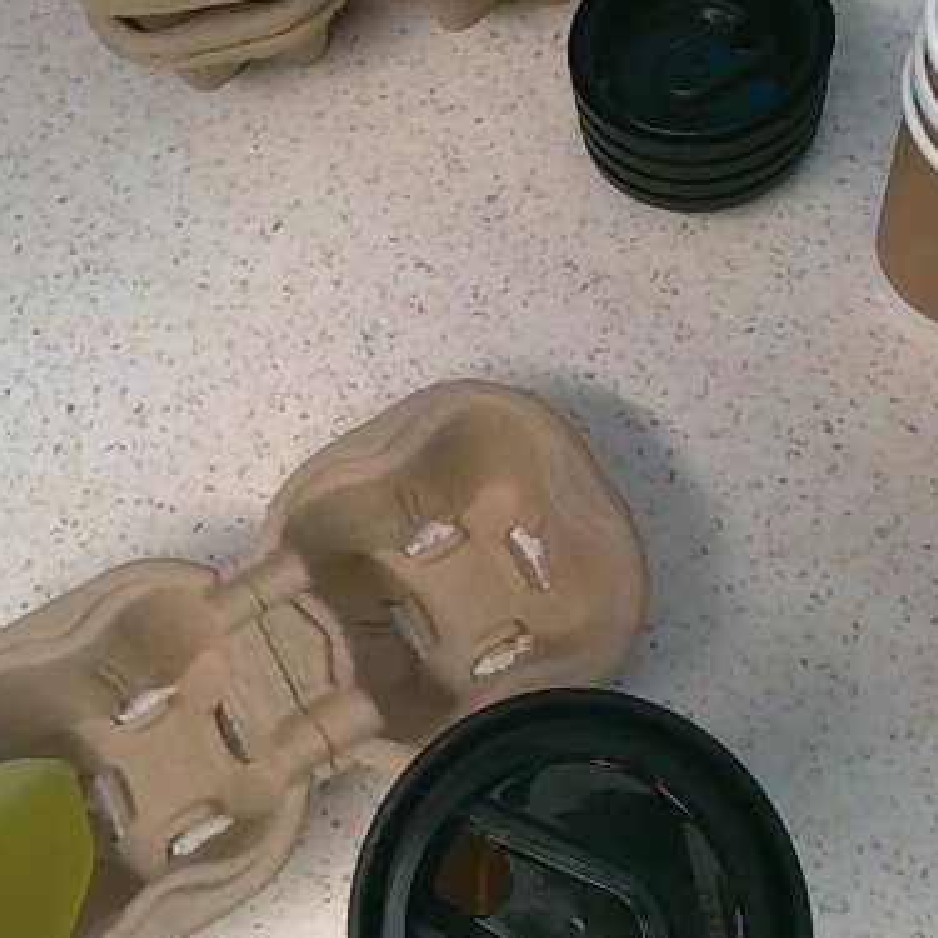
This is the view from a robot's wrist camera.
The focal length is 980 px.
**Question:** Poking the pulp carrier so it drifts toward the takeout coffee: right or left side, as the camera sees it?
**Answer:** left

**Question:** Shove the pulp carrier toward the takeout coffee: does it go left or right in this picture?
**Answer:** right

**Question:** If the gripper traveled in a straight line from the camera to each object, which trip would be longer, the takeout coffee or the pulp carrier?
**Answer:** the pulp carrier

